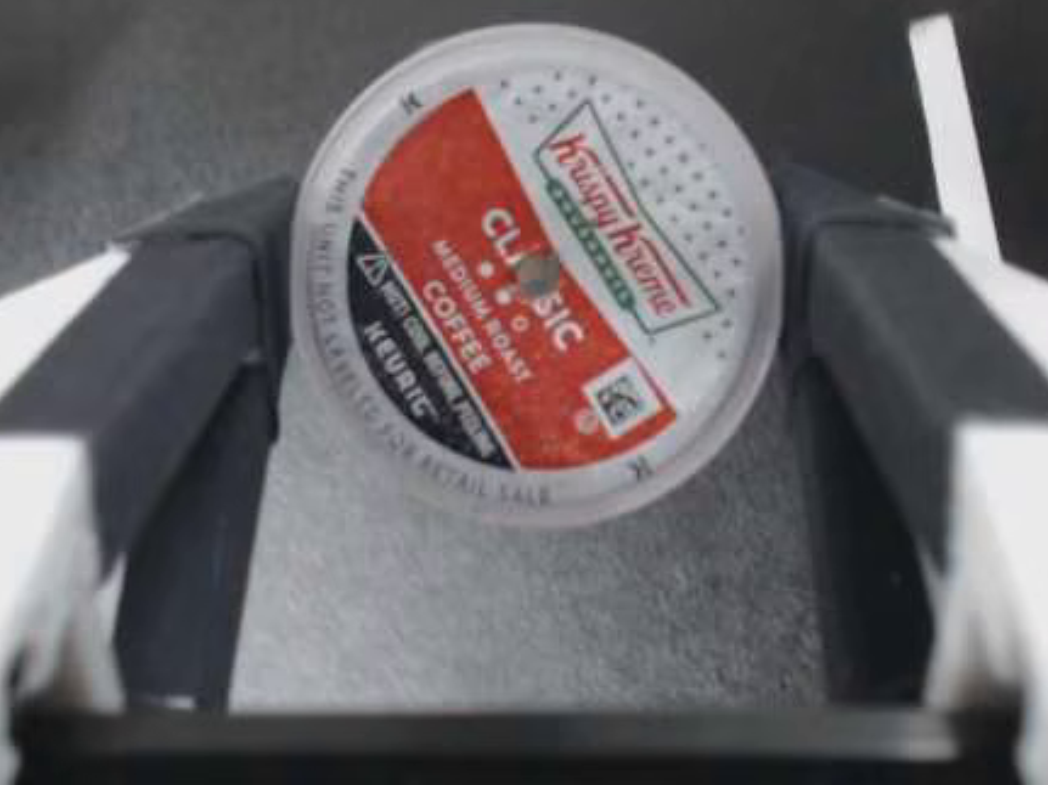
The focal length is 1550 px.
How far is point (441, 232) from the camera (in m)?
0.119
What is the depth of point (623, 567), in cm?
29.1
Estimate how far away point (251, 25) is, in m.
0.382
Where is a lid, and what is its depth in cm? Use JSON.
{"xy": [538, 219], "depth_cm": 11.8}
